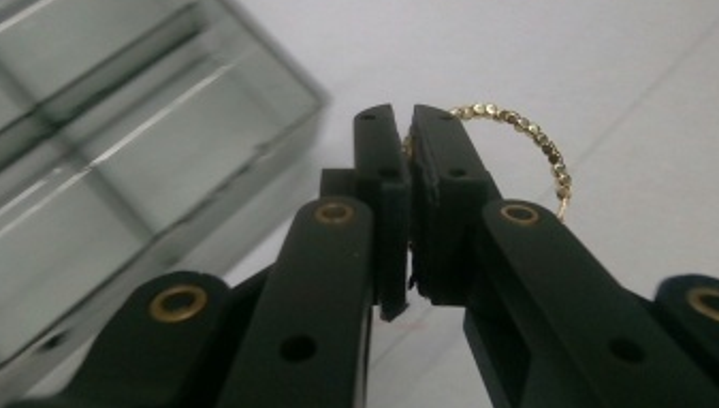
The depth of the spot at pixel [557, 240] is 0.071 m.
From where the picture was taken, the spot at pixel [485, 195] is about 0.082 m away.
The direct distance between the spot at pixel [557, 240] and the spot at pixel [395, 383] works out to 0.102 m.
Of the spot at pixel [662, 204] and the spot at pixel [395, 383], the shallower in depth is the spot at pixel [395, 383].
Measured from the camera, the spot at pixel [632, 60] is 0.199 m away.
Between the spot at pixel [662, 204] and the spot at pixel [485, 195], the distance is 0.143 m.
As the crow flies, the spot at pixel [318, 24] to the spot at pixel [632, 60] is 0.138 m.
